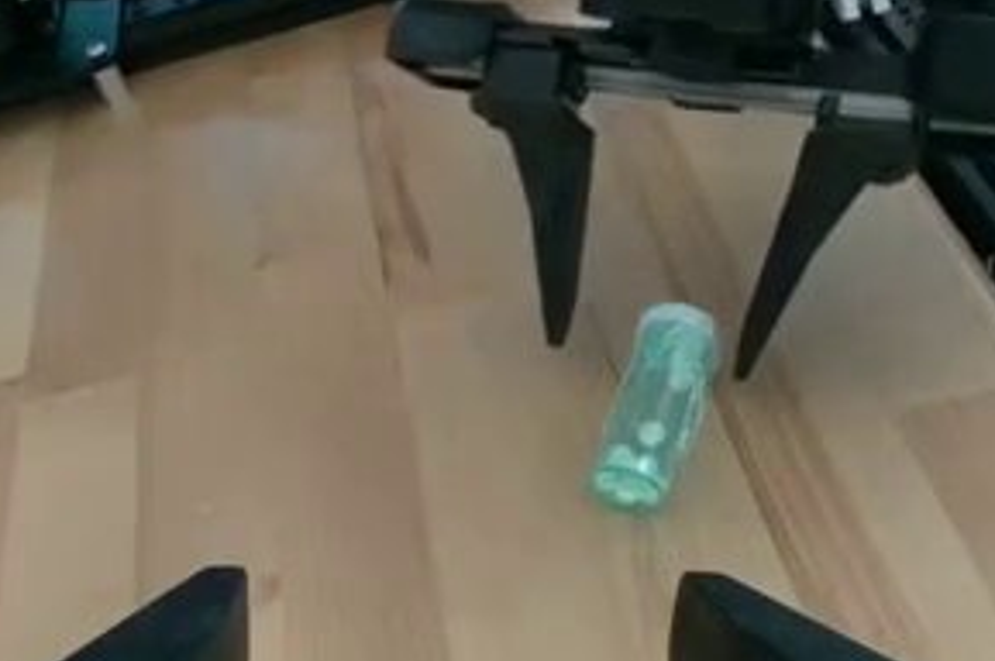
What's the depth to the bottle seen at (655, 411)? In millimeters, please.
Approx. 326 mm.
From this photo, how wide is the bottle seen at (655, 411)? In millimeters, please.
Approx. 25 mm.
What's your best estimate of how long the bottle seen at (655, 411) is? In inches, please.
Approx. 2.6 in.
